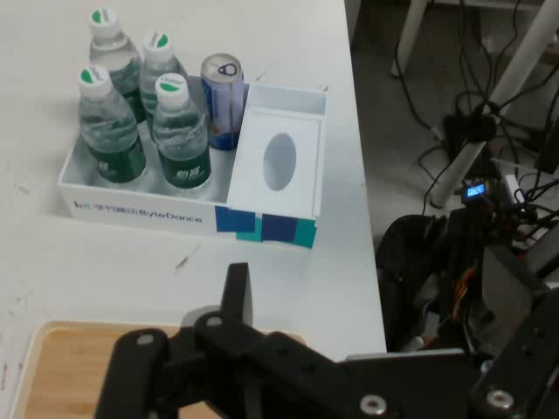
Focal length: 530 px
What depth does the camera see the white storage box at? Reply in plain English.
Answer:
About 61.6 centimeters from the camera.
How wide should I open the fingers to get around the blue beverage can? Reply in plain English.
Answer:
About 4.7 centimeters, judging by the image.
